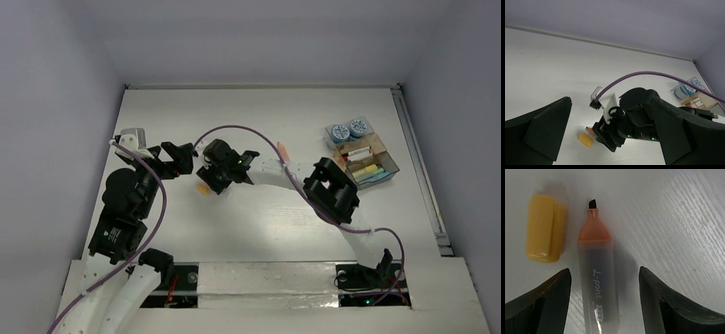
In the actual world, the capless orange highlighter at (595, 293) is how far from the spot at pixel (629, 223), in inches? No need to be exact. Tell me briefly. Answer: About 2 inches.
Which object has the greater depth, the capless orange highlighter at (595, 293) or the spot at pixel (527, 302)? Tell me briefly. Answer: Probably the capless orange highlighter at (595, 293).
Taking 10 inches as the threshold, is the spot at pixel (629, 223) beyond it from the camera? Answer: No
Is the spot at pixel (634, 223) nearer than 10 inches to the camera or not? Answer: Yes
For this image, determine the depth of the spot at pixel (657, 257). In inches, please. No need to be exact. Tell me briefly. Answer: 6 inches from the camera.
